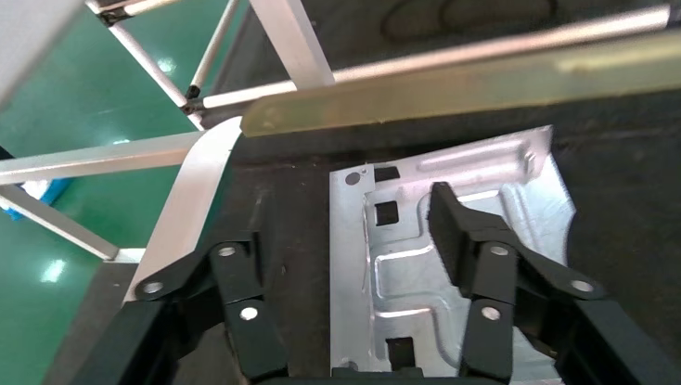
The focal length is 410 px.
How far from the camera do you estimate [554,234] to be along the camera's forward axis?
18.7cm

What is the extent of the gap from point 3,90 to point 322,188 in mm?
160

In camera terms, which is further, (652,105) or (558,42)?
(558,42)

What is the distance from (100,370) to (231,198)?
0.20 m

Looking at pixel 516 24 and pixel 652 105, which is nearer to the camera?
pixel 652 105

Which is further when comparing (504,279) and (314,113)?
(314,113)

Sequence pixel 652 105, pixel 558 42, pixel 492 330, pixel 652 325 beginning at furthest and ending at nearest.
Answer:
pixel 558 42, pixel 652 105, pixel 652 325, pixel 492 330

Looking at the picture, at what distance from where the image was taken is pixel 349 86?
29.1 cm

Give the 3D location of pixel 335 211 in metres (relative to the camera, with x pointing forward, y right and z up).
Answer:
(0.232, -0.003, -0.011)

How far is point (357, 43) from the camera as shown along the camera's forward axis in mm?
1029

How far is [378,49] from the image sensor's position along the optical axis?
98.9 cm

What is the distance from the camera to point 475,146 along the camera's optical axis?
0.22 metres

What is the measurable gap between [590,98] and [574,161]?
4.6 centimetres

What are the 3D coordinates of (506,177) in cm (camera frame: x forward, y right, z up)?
(21.1, 8.5, 0.8)

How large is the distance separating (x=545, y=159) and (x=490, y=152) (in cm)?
2.7

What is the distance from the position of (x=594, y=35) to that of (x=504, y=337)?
0.88 metres

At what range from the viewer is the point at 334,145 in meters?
0.26

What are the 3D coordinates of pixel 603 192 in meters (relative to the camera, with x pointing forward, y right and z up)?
(0.191, 0.123, 0.000)

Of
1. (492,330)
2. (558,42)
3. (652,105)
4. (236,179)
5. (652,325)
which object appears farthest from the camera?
(558,42)

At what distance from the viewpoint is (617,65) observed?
23.3 cm

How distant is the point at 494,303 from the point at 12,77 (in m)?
0.16

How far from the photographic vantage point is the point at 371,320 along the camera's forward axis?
18.5 cm

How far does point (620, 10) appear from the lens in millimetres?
792
